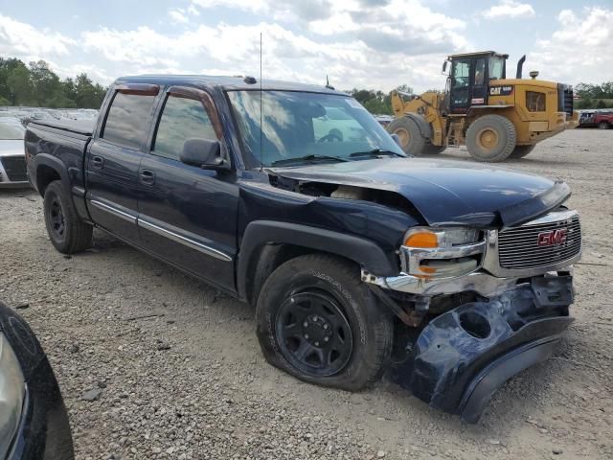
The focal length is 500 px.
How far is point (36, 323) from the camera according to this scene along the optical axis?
12.1 ft

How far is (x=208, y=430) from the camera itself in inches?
101

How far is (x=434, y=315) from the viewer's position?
9.30 feet

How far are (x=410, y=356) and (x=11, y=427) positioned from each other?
183 cm

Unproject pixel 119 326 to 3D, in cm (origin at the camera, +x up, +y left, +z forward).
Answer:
(-71, 138, 371)

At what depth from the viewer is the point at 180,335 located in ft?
11.8

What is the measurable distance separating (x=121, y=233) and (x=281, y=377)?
2.18 m

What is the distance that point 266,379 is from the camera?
3047 millimetres

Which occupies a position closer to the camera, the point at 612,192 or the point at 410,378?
the point at 410,378

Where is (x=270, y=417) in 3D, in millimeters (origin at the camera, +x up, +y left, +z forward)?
(-1000, 192, 2684)

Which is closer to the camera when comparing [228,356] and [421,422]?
[421,422]

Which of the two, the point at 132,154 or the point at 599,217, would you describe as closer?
the point at 132,154

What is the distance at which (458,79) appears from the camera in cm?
1469

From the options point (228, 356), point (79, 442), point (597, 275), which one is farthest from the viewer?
point (597, 275)

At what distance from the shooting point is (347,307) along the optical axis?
2.69 meters

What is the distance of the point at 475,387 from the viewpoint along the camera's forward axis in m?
2.46

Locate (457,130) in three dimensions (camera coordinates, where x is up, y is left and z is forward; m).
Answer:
(3.05, -4.64, 15.45)

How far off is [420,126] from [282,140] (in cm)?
1274

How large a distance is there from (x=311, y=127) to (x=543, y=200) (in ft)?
5.49

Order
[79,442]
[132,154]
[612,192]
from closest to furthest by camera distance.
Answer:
[79,442], [132,154], [612,192]

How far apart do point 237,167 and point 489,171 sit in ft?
5.30

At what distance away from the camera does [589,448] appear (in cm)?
246

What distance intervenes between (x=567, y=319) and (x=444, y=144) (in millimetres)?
13496
